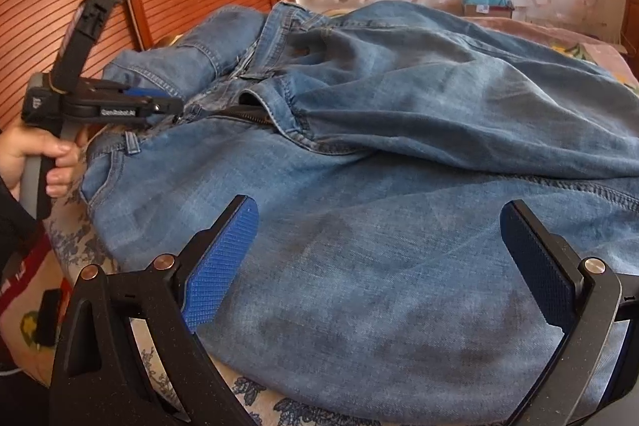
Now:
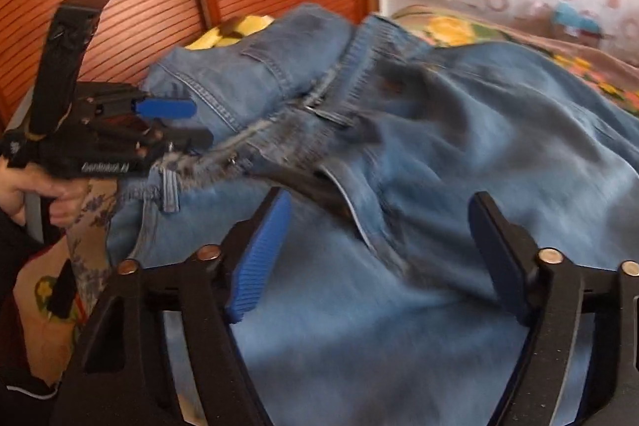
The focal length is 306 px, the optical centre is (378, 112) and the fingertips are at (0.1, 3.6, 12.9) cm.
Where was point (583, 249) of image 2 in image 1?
[461, 113]
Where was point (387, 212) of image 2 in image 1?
[297, 115]
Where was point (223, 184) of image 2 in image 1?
[173, 129]
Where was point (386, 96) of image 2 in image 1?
[295, 57]
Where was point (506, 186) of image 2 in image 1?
[387, 82]
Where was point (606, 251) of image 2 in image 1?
[489, 119]
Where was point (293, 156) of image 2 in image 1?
[225, 105]
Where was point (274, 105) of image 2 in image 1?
[208, 82]
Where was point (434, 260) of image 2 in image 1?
[334, 134]
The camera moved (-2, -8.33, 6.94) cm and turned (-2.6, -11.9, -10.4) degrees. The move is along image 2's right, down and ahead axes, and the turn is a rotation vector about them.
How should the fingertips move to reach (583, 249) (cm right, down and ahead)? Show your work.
Match in image 1: (461, 113)
Lens distortion: too large to triangulate
Estimated depth ≈ 15.3 cm
Right of the camera ≈ 13.6 cm
Down from the camera ≈ 9.1 cm
From the fingertips = (right, down, depth) - fingertips = (13.6, 9.1, 15.3) - (0.1, 3.6, 12.9) = (13.5, 5.5, 2.4) cm
Between the fingers? no
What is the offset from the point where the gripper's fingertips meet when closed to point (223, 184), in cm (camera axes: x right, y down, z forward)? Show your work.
Match in image 1: (173, 129)
Lens distortion: too large to triangulate
Estimated depth ≈ 21.8 cm
Right of the camera ≈ -12.5 cm
Down from the camera ≈ 5.8 cm
From the fingertips = (right, down, depth) - fingertips = (-12.5, 5.8, 21.8) - (0.1, 3.6, 12.9) = (-12.6, 2.2, 8.9) cm
Between the fingers? no
